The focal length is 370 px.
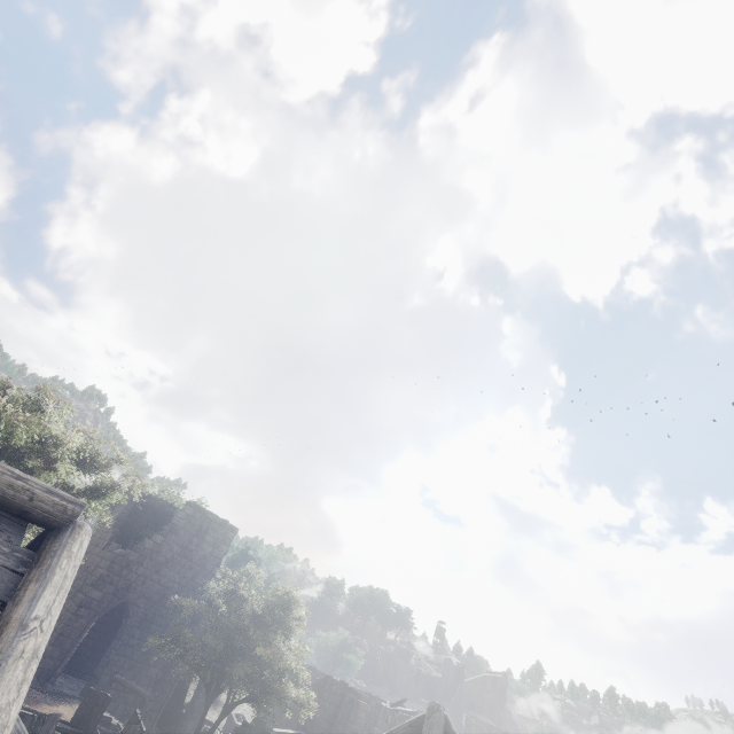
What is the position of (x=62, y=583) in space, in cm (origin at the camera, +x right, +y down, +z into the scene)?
(-329, 233, 396)

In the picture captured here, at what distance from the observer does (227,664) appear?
15.6 m

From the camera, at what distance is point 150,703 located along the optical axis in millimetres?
14078

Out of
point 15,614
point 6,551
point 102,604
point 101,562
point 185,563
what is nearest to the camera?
point 15,614

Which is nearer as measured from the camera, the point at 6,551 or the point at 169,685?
the point at 6,551

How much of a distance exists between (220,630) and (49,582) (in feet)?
53.6

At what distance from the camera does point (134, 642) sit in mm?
19703

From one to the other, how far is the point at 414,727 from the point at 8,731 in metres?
9.22

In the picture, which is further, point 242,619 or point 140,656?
point 140,656

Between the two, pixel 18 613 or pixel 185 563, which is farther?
pixel 185 563

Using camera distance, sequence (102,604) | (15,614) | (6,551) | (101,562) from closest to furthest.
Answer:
(15,614) < (6,551) < (102,604) < (101,562)

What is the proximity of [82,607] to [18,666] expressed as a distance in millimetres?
21326

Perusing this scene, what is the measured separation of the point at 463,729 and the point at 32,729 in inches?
2676

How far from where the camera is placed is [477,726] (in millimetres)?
52219

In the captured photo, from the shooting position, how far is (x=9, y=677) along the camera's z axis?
295 centimetres

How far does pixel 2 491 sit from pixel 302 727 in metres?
29.4

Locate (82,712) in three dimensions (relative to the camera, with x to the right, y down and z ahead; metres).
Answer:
(-6.22, 7.55, 8.02)

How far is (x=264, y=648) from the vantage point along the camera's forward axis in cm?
1695

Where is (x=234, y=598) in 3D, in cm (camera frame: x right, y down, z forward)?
(-656, 1145, 1819)

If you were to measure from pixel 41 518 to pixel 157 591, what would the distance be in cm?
2123

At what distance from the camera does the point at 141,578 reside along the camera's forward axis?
67.3 ft

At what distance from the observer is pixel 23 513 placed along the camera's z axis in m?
4.46

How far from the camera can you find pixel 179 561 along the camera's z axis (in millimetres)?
22094
